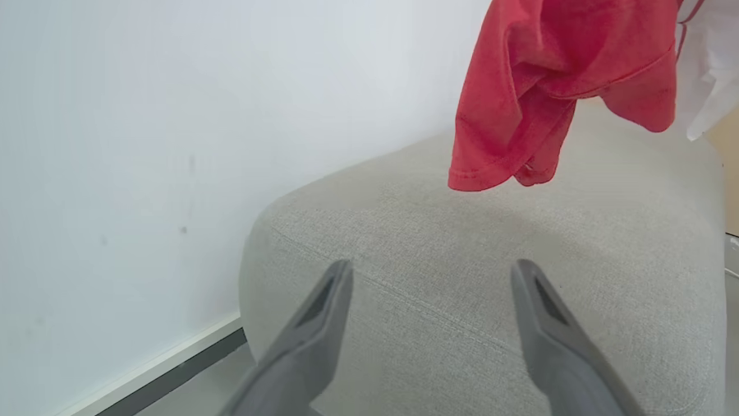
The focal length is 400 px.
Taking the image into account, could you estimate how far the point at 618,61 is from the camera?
233 mm

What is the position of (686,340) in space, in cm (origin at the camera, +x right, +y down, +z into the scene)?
(28.3, 11.6, 30.1)

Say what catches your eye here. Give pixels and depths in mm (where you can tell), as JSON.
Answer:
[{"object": "sofa", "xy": [462, 234], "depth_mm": 422}, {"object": "white panel", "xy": [728, 53]}, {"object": "garment", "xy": [559, 53]}]

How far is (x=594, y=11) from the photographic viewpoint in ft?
0.76

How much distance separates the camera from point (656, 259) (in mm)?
386

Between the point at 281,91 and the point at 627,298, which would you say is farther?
the point at 281,91

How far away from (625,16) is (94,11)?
48.7 cm

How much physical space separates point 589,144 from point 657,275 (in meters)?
0.37

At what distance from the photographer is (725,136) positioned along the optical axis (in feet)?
4.00

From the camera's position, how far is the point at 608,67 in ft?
0.77

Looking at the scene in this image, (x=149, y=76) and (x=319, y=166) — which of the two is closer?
(x=149, y=76)

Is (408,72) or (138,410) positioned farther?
(408,72)

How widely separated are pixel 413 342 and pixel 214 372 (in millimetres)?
438

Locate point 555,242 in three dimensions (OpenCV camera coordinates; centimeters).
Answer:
(20.3, 3.6, 40.7)

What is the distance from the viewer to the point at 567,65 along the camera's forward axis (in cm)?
24.6

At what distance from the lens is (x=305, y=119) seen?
2.330ft

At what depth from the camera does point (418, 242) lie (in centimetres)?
41.4

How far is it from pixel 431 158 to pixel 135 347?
50.9cm
